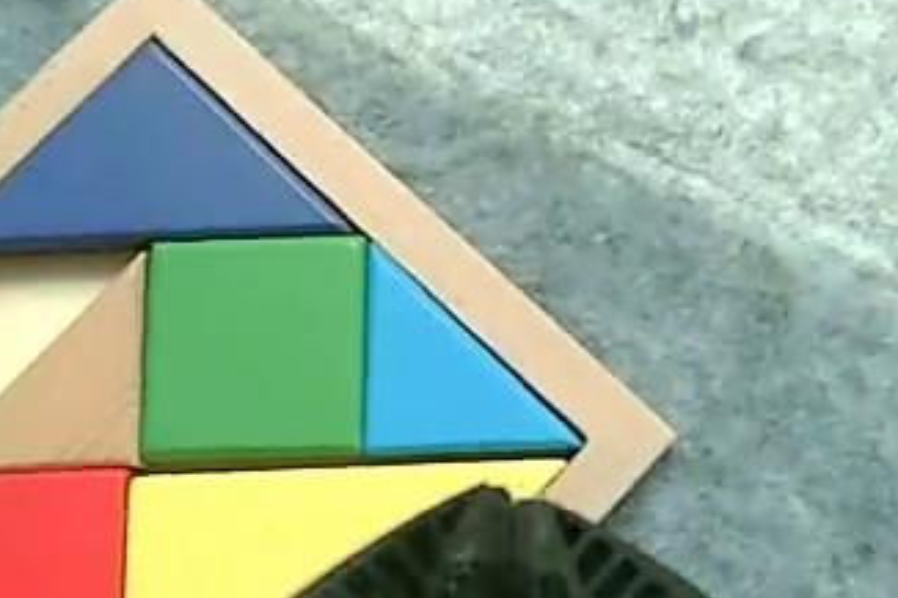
[request] Suppose a calibration error shifted a marker from the green square to the plain wood triangle @ x=67, y=414. In which direction is the shift, right or left?
[reply] Left.
[request] If an outpainting tool extended the scene outward past the light blue triangle @ x=442, y=398, away from the dark blue triangle @ x=147, y=163, which border would grow, right or left?
[reply] Right.
[request] Suppose a caption reads 'the plain wood triangle @ x=67, y=414 appears on the right side of the green square'. Is the caption correct?
[reply] No.
[request] If you swept your eyes up from the bottom edge of the picture, which of the dark blue triangle @ x=147, y=163 or the light blue triangle @ x=442, y=398 would you come to first?
[reply] The light blue triangle.
[request] To crop this photo so the light blue triangle @ x=442, y=398 is cut out but the dark blue triangle @ x=147, y=163 stays in, which side should be trimmed: right or left?
[reply] Right.
